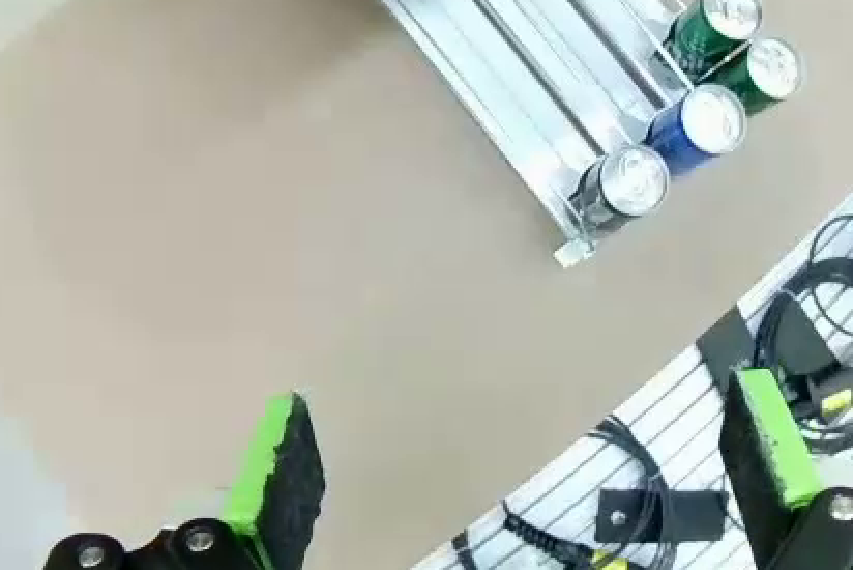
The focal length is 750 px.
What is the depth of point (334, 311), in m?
0.614
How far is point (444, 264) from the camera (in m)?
0.631
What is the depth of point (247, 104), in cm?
63.2
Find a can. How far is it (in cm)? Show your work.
Pixel: (704, 127)
Opposite edges: (679, 102), (717, 156)
Size in the image = sqrt((717 - 679)^2 + (156 - 102)^2) = 66 px
True size ≈ 4.8 cm
Distance from the camera = focal length * true size / size in the image = 750 * 4.8 / 66 = 54.5 cm
